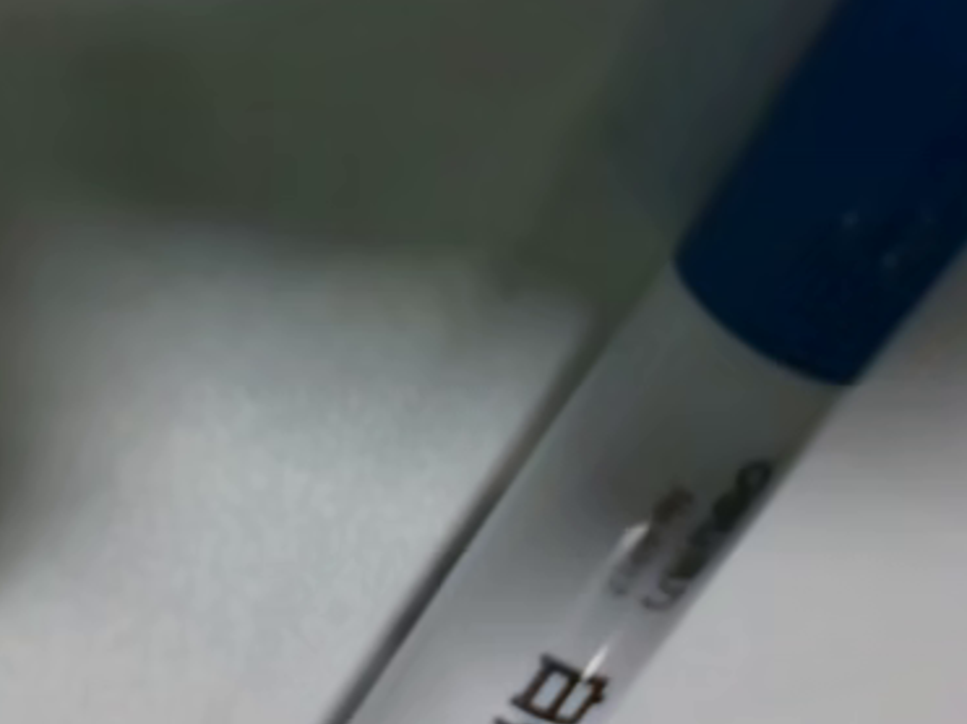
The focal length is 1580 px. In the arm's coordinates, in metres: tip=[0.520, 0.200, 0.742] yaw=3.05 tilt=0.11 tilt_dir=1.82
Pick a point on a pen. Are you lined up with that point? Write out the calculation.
Pen: at (754, 415)
Going straight down, the gripper lands at: (497, 572)
Offset right in the picture ≈ 0.016 m
Offset up in the picture ≈ 0.023 m
Picture right, in the arm's axes = (cos(yaw), sin(yaw)) = (cos(3.05), sin(3.05)) = (-0.996, 0.091)
Picture up, in the arm's axes = (-sin(yaw), cos(yaw)) = (-0.091, -0.996)
Move = offset right × picture right + offset up × picture up = 0.016 × (-0.996, 0.091) + 0.023 × (-0.091, -0.996) = (-0.018, -0.021) m
New position = tip + move = (0.520, 0.200) + (-0.018, -0.021) = (0.502, 0.179) m
Distance to move = √((-0.018)² + (-0.021)²) = 0.028 m
Lined up (within 0.02 m)? 0.028 ≥ 0.02, so no
